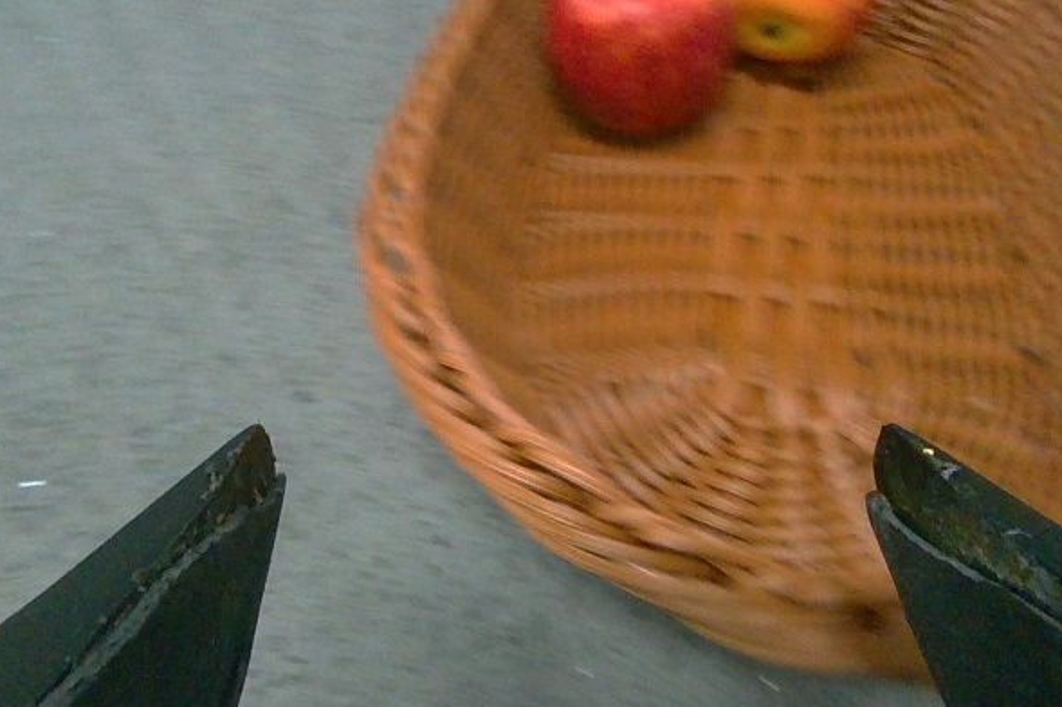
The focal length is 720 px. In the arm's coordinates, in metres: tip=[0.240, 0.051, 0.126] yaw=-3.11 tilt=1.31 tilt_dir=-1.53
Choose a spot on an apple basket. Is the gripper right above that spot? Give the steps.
Apple basket: at (662, 341)
Where the gripper would land: (542, 674)
Error right in the image ≈ 0.042 m
Error up in the image ≈ 0.092 m
Image right, in the arm's axes = (cos(yaw), sin(yaw)) = (cos(-3.11), sin(-3.11)) = (-1.000, -0.032)
Image up, in the arm's axes = (-sin(yaw), cos(yaw)) = (0.032, -1.000)
Move = error right × image right + error up × image up = 0.042 × (-1.000, -0.032) + 0.092 × (0.032, -1.000) = (-0.039, -0.093) m
Goal = tip + move = (0.240, 0.051) + (-0.039, -0.093) = (0.201, -0.042) m
Distance to move = √((-0.039)² + (-0.093)²) = 0.101 m
Lined up (within 0.02 m)? 0.101 ≥ 0.02, so no
